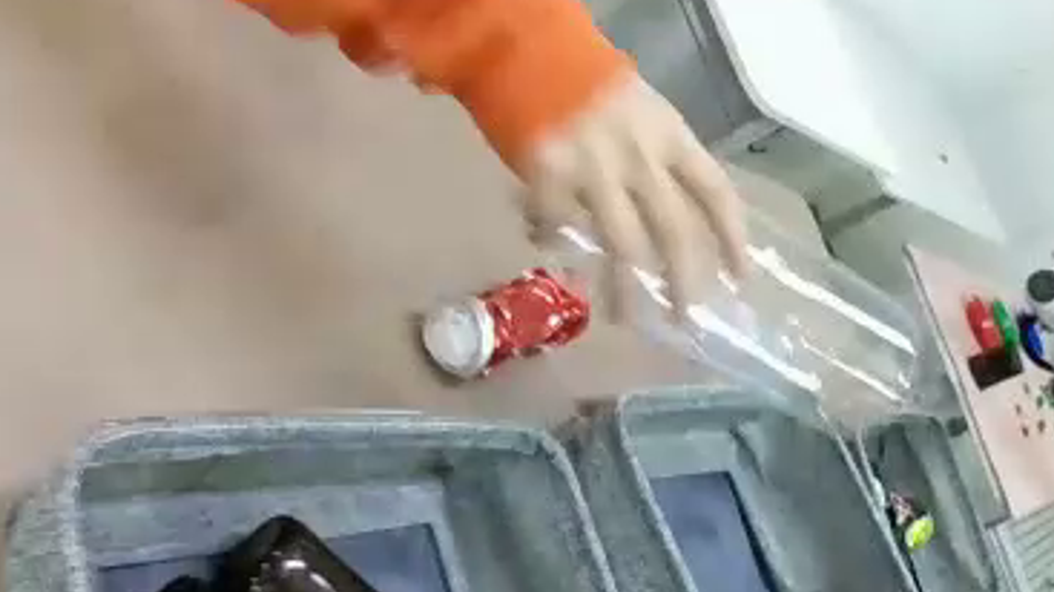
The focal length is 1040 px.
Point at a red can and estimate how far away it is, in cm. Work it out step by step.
Pixel: (532, 314)
Edge pixels: (491, 289), (519, 356)
Size in pixels = sqrt((519 - 491)^2 + (356 - 289)^2) = 73 px
Physical size ≈ 4.4 cm
Distance from the camera = focal length * physical size / size in pixels = 1040 * 4.4 / 73 = 62.7 cm
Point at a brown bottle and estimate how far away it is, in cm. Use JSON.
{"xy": [282, 573], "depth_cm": 41.1}
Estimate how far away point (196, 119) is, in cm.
53.1
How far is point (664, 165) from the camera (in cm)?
47.3
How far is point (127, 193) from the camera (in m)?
0.476
